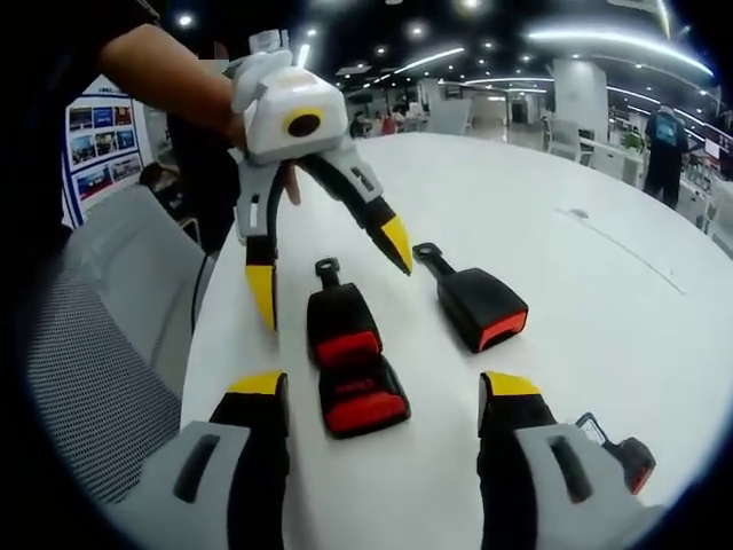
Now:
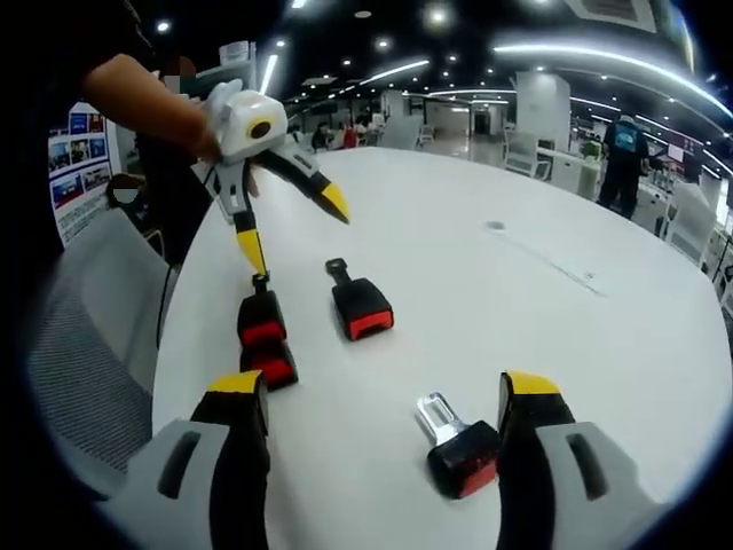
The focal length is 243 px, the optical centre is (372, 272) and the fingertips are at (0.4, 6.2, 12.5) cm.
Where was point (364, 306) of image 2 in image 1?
[495, 307]
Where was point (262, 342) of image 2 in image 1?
[351, 359]
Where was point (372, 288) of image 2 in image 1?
[496, 282]
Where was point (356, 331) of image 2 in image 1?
[486, 340]
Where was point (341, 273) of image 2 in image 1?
[436, 260]
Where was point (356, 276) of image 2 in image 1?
[462, 266]
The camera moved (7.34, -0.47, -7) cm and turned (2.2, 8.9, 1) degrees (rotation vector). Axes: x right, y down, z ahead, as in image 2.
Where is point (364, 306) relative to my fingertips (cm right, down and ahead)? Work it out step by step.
In image 1: (495, 307)
Lens distortion: too large to triangulate
Depth ~ 24.0 cm
Right of the camera = (x - centre x) * depth / focal length = (364 - 372) * 24.0 / 243 = -0.8 cm
Down from the camera = (y - centre y) * depth / focal length = (306 - 272) * 24.0 / 243 = 3.4 cm
Offset = (right, down, depth) - fingertips = (-0.8, 3.4, 24.0) - (0.4, 6.2, 12.5) = (-1.2, -2.8, 11.5) cm
Between the fingers? no
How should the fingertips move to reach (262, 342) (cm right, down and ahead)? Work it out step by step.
In image 1: (351, 359)
Lens distortion: too large to triangulate
Depth ~ 21.3 cm
Right of the camera ~ -10.8 cm
Down from the camera ~ 6.8 cm
Offset = (right, down, depth) - fingertips = (-10.8, 6.8, 21.3) - (0.4, 6.2, 12.5) = (-11.2, 0.6, 8.8) cm
Between the fingers? no
